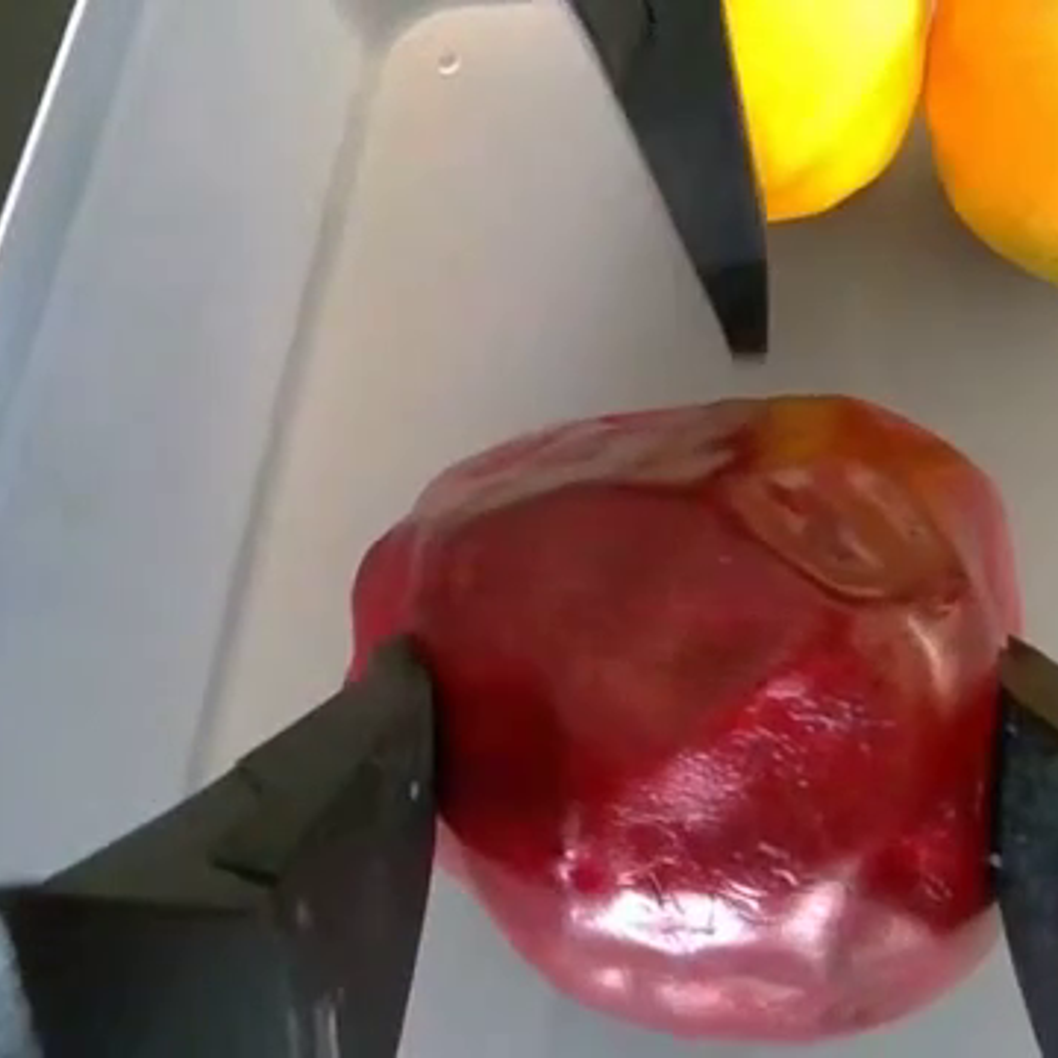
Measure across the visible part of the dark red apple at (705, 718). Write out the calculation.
Actual size ≈ 5.3 cm
Opposite edges: (442, 718), (997, 718)
Size in pixels = 997 − 442 = 555 px
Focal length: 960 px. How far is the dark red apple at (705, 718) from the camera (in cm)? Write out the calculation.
Depth = focal length × actual size / size in pixels = 960 × 5.3 / 555 = 9.2 cm
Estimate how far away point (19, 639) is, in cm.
16.7
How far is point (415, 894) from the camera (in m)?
0.093
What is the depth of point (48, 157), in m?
0.194
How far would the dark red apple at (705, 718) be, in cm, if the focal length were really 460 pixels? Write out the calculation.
Depth = focal length × actual size / size in pixels = 460 × 5.3 / 555 = 4.4 cm
